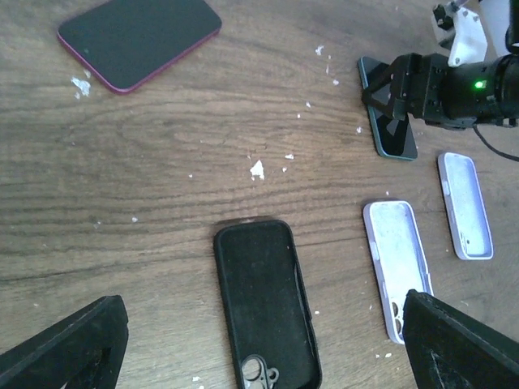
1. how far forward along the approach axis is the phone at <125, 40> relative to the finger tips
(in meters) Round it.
0.23 m from the fingertips.
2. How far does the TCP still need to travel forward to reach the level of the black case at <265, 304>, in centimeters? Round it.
Roughly 14 cm.
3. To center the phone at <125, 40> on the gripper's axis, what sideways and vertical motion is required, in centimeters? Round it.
It's 12 cm to the left and 8 cm up in the gripper's frame.
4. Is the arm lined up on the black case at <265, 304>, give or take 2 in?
No.
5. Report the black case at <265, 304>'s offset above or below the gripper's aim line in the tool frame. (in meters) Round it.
Move the gripper 0.13 m down.
